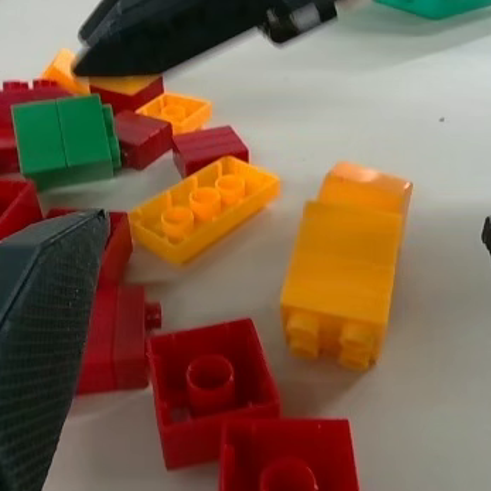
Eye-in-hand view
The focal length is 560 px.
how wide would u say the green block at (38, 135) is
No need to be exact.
around 19 mm
